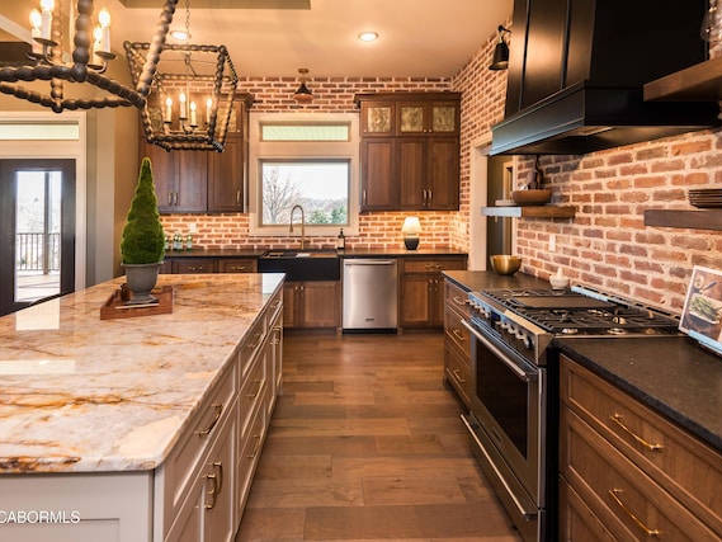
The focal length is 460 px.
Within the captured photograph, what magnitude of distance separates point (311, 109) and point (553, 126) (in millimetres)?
4112

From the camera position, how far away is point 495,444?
2.25 metres

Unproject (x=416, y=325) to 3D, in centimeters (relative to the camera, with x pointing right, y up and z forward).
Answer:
(63, -62, 529)

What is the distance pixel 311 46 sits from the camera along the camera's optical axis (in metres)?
4.56

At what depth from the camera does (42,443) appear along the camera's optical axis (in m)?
0.89

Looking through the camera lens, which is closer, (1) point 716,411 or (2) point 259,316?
(1) point 716,411

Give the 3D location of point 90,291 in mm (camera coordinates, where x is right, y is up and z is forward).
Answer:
(-1645, -123, 2758)

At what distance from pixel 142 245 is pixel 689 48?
250cm

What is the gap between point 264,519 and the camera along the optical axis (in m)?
2.03

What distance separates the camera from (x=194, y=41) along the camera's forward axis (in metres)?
4.39

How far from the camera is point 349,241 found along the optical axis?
19.2 feet

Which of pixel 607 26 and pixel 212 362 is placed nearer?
pixel 212 362

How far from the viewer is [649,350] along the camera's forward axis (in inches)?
63.0

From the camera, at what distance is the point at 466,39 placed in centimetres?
447

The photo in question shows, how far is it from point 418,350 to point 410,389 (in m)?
1.05

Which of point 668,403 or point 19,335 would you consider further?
point 19,335

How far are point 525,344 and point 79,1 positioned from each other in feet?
6.01

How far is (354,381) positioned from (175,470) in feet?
9.20

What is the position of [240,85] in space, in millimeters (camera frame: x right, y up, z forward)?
(-1462, 2242, 5554)

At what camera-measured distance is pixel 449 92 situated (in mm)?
5398

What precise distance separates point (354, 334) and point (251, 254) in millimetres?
1465

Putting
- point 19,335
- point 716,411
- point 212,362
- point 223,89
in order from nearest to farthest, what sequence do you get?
1. point 716,411
2. point 212,362
3. point 19,335
4. point 223,89

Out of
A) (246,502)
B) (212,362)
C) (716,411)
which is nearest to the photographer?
(716,411)
